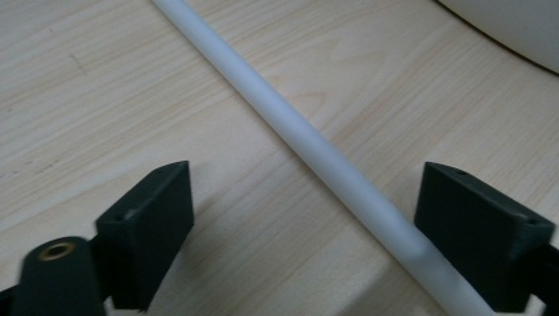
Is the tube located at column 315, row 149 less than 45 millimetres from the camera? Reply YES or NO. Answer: NO
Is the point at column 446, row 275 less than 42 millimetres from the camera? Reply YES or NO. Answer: NO
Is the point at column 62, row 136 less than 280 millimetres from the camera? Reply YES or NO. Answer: YES
